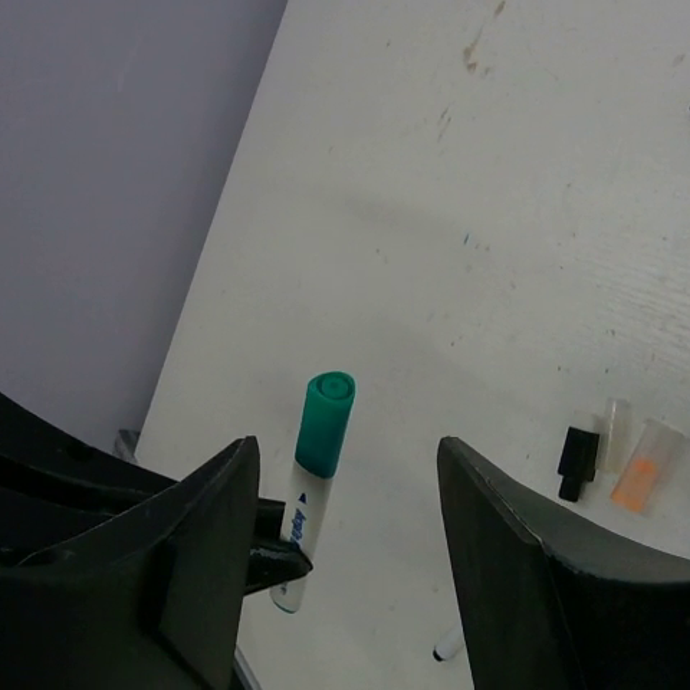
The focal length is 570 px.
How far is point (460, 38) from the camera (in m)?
0.375
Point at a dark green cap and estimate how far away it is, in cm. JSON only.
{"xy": [331, 391], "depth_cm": 14.1}
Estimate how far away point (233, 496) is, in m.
0.110
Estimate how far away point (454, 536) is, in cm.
12.3
